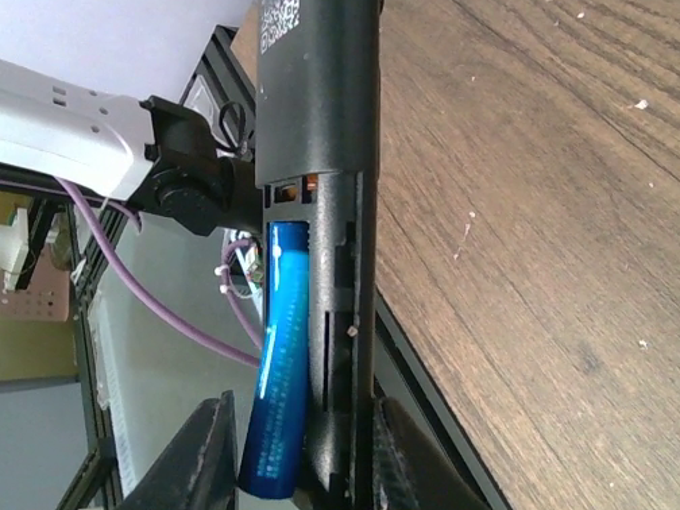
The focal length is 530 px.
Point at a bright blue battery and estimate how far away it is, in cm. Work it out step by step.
Location: (278, 420)
Endpoints: (266, 499), (299, 222)
Span in the image = sqrt((299 - 266)^2 + (499 - 222)^2) = 279 px
Physical span: about 4.8 cm
Distance = focal length * physical span / span in the image = 530 * 4.8 / 279 = 9.1 cm
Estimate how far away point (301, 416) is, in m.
0.09
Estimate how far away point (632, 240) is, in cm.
26.1
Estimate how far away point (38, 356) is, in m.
3.49
